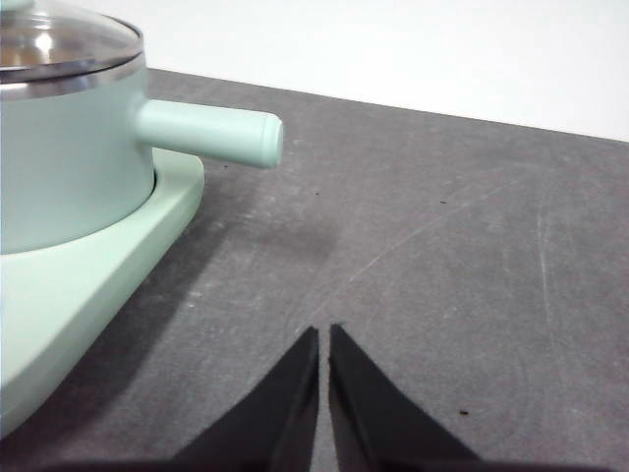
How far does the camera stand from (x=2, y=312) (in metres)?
0.20

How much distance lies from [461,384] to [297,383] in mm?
204

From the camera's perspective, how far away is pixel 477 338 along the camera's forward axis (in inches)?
11.66

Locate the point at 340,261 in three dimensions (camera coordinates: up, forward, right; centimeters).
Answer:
(-2.1, 35.0, 1.4)

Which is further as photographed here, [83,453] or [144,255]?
[144,255]

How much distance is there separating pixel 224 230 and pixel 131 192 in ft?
0.35

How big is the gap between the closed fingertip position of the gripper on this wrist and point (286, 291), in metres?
0.19

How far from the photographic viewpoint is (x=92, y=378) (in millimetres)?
239

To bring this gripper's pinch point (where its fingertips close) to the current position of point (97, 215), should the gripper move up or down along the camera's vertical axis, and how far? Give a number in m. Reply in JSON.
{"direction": "up", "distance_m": 0.040}

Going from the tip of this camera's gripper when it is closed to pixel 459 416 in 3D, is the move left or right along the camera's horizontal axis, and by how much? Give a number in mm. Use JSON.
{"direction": "right", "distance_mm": 74}

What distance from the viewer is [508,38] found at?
2.046 ft

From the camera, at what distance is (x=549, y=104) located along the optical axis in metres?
0.66

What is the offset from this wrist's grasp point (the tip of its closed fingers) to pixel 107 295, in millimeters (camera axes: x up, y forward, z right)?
(-1, 103, -110)

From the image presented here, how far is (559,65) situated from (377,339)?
1.812ft

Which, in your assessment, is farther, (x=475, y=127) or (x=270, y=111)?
(x=475, y=127)

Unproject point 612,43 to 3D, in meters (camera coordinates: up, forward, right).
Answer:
(0.262, 0.606, 0.398)

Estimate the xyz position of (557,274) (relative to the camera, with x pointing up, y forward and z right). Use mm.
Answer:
(-33, 368, 194)

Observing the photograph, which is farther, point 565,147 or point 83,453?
point 565,147

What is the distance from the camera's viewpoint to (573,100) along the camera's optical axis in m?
0.65

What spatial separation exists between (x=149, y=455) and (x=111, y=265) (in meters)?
0.10

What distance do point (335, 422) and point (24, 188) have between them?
0.20 metres

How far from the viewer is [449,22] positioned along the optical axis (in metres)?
0.62

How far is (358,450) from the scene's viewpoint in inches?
3.12

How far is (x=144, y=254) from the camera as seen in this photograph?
258mm

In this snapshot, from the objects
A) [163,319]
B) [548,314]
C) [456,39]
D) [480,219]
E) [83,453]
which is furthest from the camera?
[456,39]

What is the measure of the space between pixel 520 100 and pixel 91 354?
25.65 inches

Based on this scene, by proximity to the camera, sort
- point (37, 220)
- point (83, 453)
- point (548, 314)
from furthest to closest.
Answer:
point (548, 314) → point (37, 220) → point (83, 453)
